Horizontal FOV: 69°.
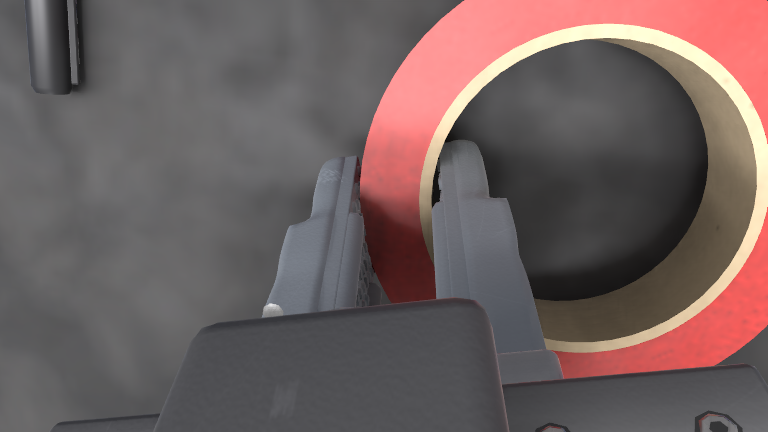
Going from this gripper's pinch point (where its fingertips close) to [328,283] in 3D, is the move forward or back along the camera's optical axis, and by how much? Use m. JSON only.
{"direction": "back", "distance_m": 0.048}

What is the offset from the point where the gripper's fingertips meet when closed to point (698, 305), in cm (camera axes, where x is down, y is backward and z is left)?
(2.9, 1.7, -7.3)

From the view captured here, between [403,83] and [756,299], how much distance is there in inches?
4.02

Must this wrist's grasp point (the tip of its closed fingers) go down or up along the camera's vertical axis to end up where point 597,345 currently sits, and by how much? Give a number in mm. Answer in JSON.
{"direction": "down", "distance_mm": 41}

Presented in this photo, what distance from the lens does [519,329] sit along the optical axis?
0.299 ft

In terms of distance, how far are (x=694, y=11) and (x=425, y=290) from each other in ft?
0.29

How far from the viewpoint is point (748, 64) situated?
0.12 meters

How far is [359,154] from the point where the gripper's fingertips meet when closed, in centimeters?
2.9

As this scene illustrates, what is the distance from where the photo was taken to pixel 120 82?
18.1 cm

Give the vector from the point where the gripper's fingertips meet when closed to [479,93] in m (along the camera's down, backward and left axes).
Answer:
(-0.030, -0.013, -0.023)

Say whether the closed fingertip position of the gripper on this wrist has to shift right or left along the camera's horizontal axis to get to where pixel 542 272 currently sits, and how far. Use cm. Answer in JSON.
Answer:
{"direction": "right", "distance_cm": 4.6}

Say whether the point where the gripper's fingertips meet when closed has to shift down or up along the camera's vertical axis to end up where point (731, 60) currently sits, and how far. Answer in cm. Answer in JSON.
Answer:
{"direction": "up", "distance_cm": 2.7}

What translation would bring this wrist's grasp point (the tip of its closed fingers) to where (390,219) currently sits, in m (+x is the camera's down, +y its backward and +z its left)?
(0.008, 0.016, 0.004)

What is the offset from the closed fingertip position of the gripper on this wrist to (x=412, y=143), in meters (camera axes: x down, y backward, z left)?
(-0.011, 0.022, -0.001)

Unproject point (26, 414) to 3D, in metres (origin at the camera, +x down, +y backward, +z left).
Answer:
(0.079, -0.223, 0.142)

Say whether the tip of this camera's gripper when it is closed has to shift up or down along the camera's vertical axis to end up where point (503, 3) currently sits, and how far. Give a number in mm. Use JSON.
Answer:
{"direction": "up", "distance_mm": 40}

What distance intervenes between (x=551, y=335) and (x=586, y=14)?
0.08m

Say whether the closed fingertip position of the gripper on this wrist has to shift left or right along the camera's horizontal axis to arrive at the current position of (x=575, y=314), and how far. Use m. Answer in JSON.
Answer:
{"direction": "right", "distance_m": 0.049}

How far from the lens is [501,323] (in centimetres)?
9.3

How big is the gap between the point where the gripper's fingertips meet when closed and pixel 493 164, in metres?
0.04
